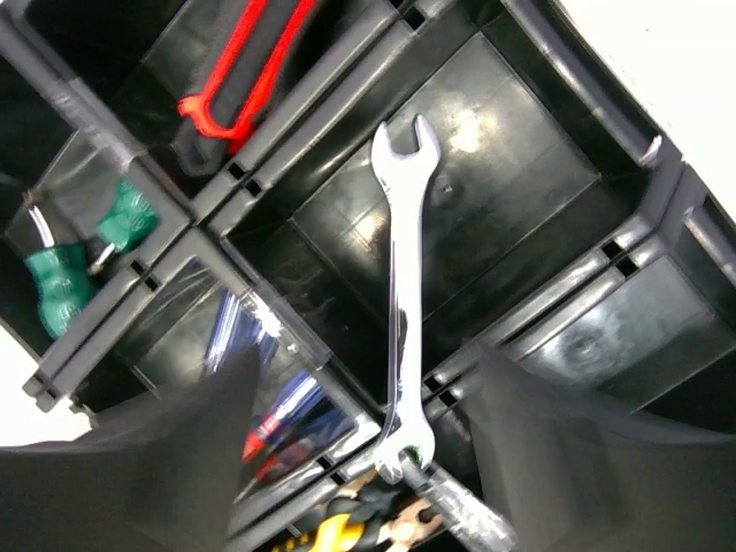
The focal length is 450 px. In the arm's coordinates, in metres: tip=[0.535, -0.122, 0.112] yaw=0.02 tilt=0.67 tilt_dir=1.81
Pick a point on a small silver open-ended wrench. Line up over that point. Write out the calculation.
Small silver open-ended wrench: pixel (405, 434)
Spot straight below the gripper: (403, 280)
Gap right in the picture ≈ 0.009 m
Gap up in the picture ≈ -0.052 m
Picture right, in the arm's axes = (cos(yaw), sin(yaw)) = (cos(0.02), sin(0.02)) = (1.000, 0.020)
Picture up, in the arm's axes = (-sin(yaw), cos(yaw)) = (-0.020, 1.000)
Move = gap right × picture right + gap up × picture up = 0.009 × (1.000, 0.020) + (-0.052) × (-0.020, 1.000) = (0.010, -0.052) m
Goal = tip + move = (0.535, -0.122) + (0.010, -0.052) = (0.545, -0.174) m
Length of the move = √(0.010² + (-0.052)²) = 0.053 m
Lined up already (within 0.02 m)? 0.053 ≥ 0.02, so no
